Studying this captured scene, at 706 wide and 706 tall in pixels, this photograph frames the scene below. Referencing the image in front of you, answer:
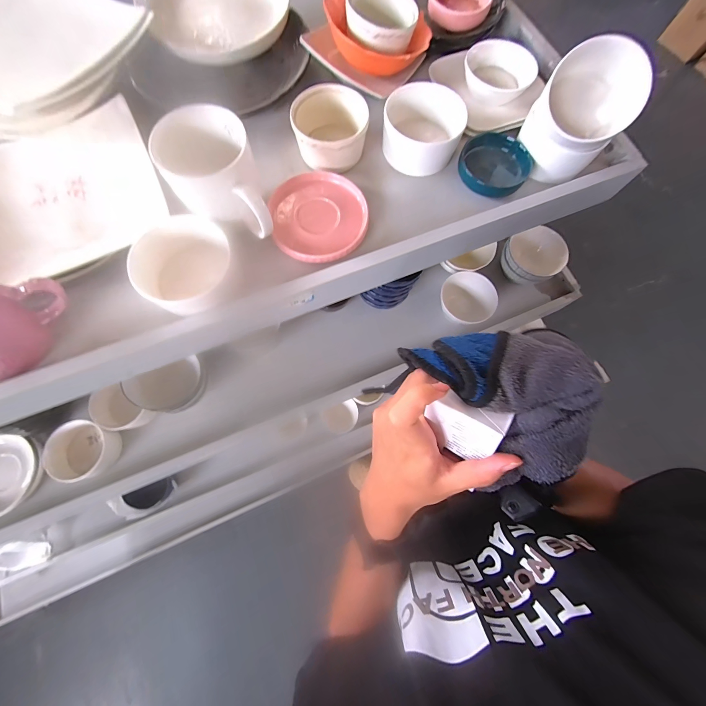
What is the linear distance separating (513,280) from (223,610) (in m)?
1.75

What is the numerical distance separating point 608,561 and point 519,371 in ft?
0.64

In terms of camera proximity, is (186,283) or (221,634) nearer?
(186,283)

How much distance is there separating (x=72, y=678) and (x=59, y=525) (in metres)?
0.95

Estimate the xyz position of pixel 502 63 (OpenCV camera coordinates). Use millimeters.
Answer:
(214, -414, 429)

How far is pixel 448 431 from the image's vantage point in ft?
0.76

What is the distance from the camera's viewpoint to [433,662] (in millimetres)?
231

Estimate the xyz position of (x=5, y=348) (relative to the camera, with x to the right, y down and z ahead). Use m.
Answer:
(-0.338, -0.004, 0.293)

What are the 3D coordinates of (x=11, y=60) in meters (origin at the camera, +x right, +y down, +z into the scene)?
(-0.412, -0.353, 0.363)

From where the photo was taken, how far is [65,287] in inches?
12.51

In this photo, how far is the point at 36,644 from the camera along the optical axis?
122.5 cm

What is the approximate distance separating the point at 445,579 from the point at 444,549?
47 millimetres

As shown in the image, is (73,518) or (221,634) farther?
(221,634)

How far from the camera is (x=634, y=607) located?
8.30 inches

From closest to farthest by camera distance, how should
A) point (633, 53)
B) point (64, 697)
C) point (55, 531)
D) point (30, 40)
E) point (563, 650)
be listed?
point (563, 650) < point (633, 53) < point (30, 40) < point (55, 531) < point (64, 697)

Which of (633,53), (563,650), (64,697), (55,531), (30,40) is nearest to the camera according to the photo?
(563,650)

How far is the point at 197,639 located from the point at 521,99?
2065mm

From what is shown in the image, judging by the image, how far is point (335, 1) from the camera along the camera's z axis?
15.78 inches

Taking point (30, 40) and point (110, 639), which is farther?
point (110, 639)

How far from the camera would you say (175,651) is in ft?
4.25

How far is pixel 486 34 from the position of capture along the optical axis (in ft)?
1.52

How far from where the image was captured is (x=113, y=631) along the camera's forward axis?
50.42 inches

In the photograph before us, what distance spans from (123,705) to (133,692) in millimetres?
54
